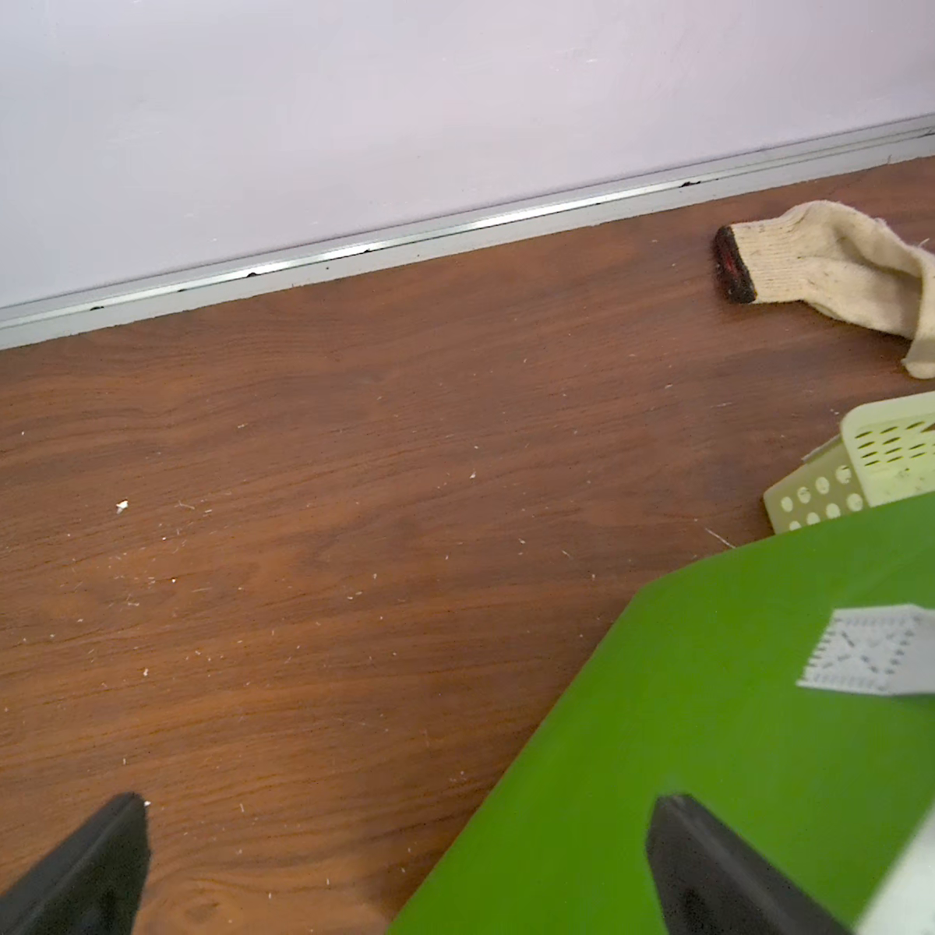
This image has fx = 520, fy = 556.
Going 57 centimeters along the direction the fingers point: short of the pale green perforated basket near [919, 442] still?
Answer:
No
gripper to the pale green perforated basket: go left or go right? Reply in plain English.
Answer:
I'm going with right.
